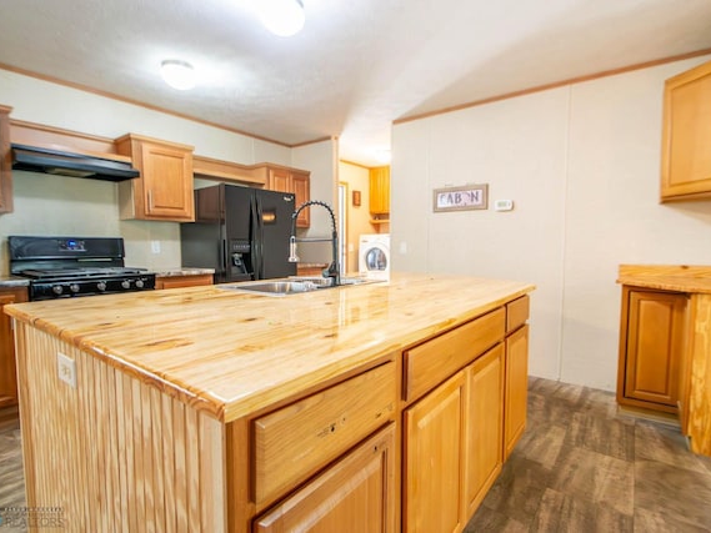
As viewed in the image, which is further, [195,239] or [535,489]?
[195,239]

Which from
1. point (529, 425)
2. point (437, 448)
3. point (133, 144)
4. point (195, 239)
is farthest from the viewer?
point (195, 239)

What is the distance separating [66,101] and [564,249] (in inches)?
164

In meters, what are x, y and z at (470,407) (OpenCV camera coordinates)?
(0.40, 0.49, 1.26)

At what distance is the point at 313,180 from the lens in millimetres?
4692

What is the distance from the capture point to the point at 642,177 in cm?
258

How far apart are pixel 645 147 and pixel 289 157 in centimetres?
378

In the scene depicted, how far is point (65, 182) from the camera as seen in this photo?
9.87 feet

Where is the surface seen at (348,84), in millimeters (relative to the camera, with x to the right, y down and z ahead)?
(-58, -1502, 3011)

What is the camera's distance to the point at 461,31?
7.37 feet

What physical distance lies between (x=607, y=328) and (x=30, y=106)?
15.4 ft

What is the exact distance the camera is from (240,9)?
2.05 m

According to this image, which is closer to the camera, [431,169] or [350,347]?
[350,347]

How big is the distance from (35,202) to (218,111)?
1.68m

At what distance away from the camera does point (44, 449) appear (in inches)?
46.0

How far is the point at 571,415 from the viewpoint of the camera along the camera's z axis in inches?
93.1

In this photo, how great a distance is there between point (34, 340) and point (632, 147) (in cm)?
350

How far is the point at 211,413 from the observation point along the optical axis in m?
0.49

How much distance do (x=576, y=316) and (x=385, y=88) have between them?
2.43 m

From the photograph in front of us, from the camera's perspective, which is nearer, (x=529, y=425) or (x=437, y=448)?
(x=437, y=448)

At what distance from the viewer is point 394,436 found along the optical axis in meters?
0.89

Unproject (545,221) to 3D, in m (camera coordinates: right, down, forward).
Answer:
(1.58, -0.37, 2.99)

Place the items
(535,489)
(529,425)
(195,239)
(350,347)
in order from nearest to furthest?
(350,347)
(535,489)
(529,425)
(195,239)
